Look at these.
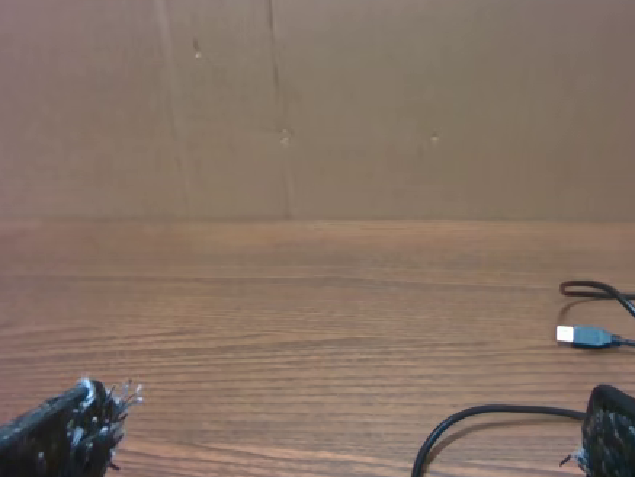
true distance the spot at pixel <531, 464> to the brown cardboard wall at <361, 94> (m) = 0.437
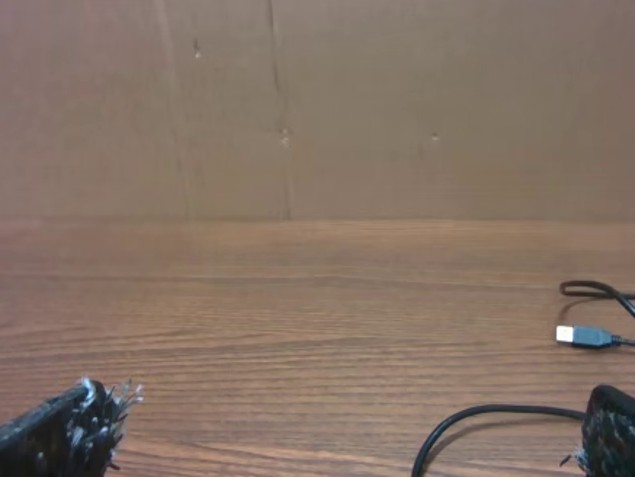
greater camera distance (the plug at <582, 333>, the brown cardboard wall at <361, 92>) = brown cardboard wall
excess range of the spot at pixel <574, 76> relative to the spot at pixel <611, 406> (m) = 0.432
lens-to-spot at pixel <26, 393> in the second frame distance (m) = 0.387
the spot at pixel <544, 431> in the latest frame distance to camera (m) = 0.300
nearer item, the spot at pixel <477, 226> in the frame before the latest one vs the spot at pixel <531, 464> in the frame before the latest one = spot at pixel <531, 464> in the frame before the latest one
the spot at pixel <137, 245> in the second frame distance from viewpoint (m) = 0.626
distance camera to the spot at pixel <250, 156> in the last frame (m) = 0.634
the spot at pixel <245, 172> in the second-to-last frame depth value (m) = 0.645
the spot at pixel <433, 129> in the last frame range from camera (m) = 0.572
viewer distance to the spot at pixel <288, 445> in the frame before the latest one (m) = 0.313
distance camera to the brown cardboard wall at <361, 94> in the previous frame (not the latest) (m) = 0.572
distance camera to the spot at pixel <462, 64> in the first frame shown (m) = 0.534
